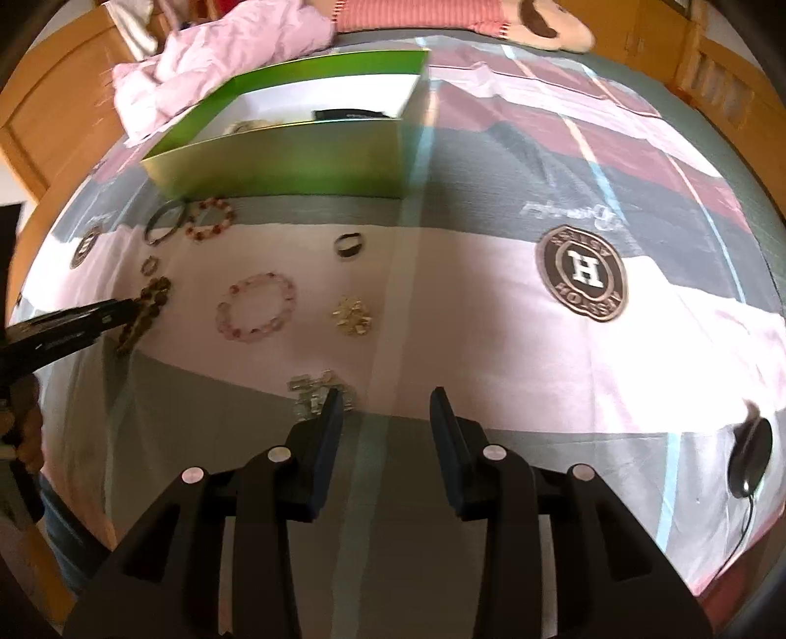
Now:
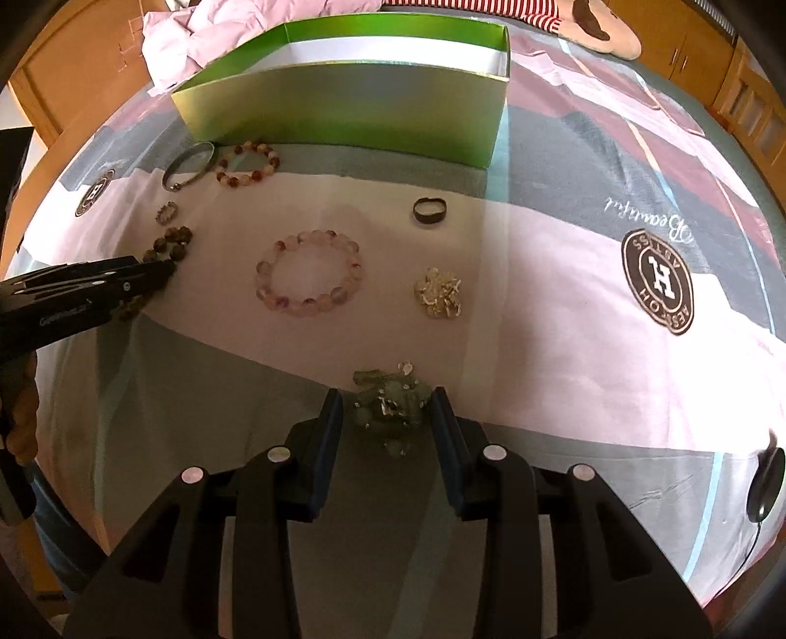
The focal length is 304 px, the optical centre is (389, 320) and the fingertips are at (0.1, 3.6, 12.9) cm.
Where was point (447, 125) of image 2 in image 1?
[365, 166]
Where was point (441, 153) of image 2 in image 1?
[364, 190]
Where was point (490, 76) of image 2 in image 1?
[396, 118]
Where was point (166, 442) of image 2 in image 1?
[159, 452]
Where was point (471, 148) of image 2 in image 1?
[388, 183]
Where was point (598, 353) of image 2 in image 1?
[506, 349]
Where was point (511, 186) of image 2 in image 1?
[425, 210]
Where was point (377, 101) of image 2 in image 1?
[304, 155]
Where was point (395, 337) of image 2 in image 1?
[318, 352]
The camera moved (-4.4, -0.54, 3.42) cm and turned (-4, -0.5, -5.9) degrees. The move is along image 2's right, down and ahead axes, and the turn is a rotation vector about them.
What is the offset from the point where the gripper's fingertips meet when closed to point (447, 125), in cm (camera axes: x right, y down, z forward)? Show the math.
Match in image 1: (365, 166)
Lens distortion: too large to triangulate
Estimated depth ≈ 16.0 cm
Right of the camera ≈ 3.7 cm
Down from the camera ≈ -12.3 cm
From the fingertips = (right, down, depth) - fingertips = (3.7, -12.3, 16.0) - (0.1, 3.6, 12.9) = (3.6, -15.9, 3.1) cm
Between the fingers? no
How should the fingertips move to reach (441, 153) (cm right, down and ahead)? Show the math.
Match in image 1: (364, 190)
Lens distortion: too large to triangulate
Estimated depth ≈ 18.4 cm
Right of the camera ≈ 3.6 cm
Down from the camera ≈ -11.5 cm
From the fingertips = (right, down, depth) - fingertips = (3.6, -11.5, 18.4) - (0.1, 3.6, 12.9) = (3.5, -15.1, 5.5) cm
Between the fingers? no
